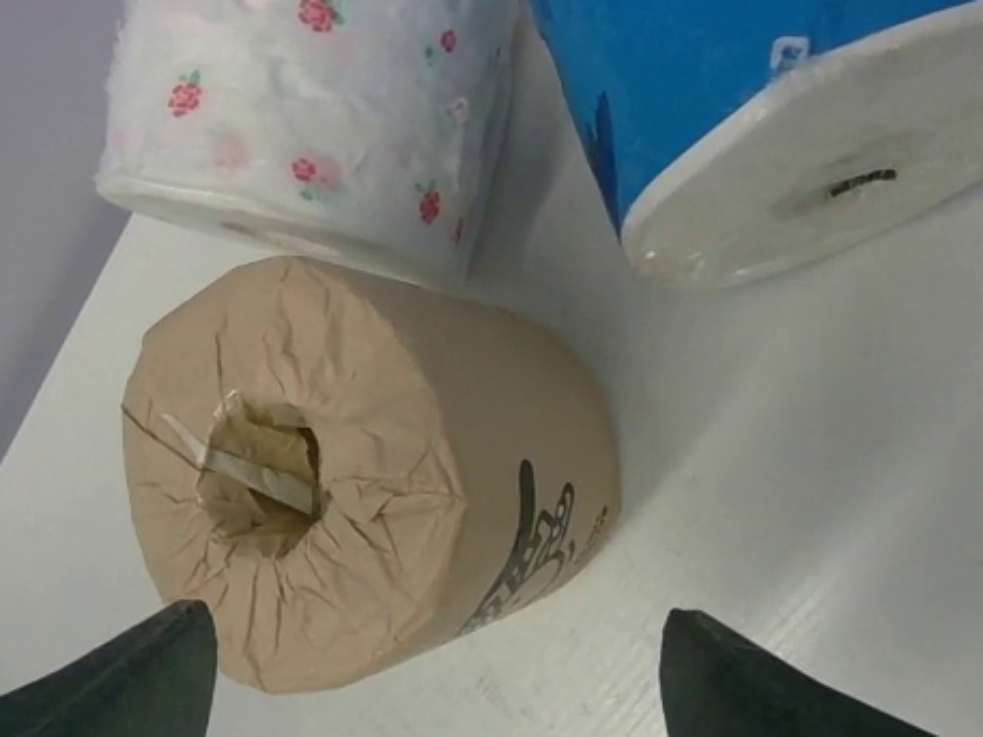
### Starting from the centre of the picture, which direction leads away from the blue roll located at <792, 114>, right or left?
left

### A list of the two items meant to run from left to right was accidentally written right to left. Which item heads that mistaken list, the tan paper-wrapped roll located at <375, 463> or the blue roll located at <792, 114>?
the blue roll

